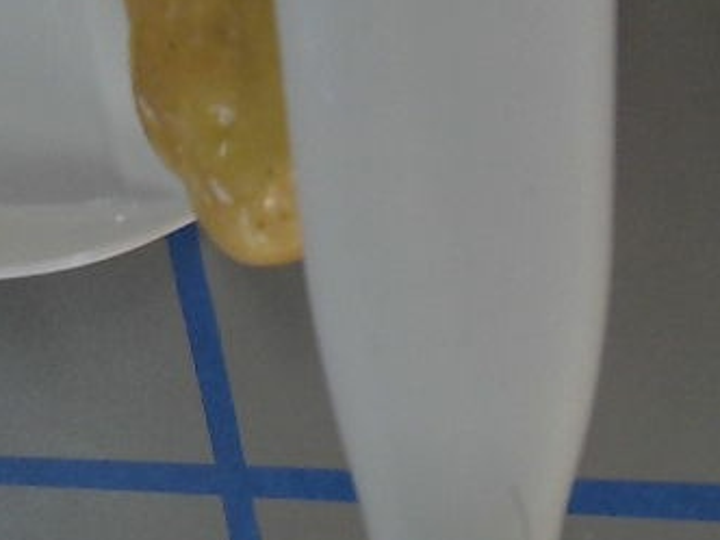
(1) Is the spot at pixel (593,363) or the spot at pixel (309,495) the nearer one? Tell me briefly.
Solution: Closer: the spot at pixel (593,363)
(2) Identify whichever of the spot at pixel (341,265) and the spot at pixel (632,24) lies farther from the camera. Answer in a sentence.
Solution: It would be the spot at pixel (632,24).
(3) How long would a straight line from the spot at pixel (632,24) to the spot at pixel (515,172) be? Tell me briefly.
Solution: Roughly 10.2 centimeters.
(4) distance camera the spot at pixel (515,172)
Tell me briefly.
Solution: Around 12.5 centimeters.
